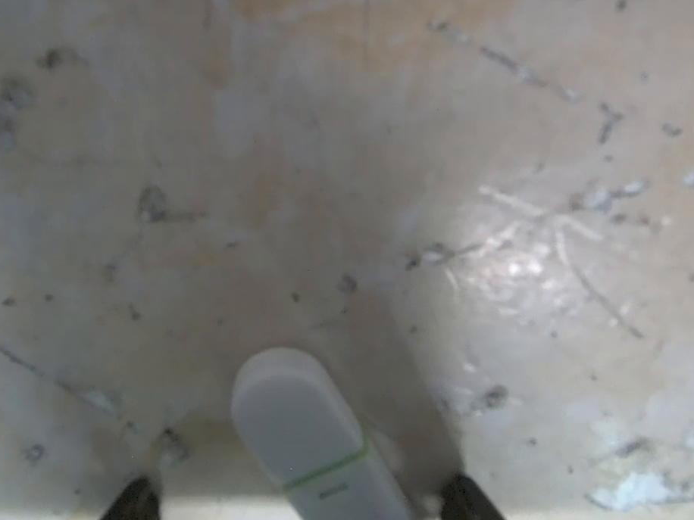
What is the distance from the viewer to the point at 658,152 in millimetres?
71

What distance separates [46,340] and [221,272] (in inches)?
1.21

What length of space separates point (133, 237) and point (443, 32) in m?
0.050

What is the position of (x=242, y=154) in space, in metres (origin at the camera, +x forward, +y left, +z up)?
(0.068, 0.014, 0.014)

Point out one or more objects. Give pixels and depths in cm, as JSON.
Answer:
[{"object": "white flash drive", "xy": [323, 465], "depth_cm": 8.6}]

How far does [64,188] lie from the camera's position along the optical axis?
6.8 cm

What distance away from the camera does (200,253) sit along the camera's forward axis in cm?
7.4

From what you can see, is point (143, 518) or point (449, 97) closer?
point (449, 97)

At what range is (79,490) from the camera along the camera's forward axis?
9.4 centimetres

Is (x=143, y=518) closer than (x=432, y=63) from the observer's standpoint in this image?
No

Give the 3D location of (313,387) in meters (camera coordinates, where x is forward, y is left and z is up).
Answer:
(0.081, 0.006, -0.018)

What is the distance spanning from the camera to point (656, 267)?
7.9cm

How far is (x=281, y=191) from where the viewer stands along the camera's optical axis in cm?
7.1

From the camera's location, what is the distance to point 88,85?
62 mm

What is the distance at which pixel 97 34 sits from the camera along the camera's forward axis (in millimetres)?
60

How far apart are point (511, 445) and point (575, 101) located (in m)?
0.057

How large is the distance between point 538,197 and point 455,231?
0.040ft
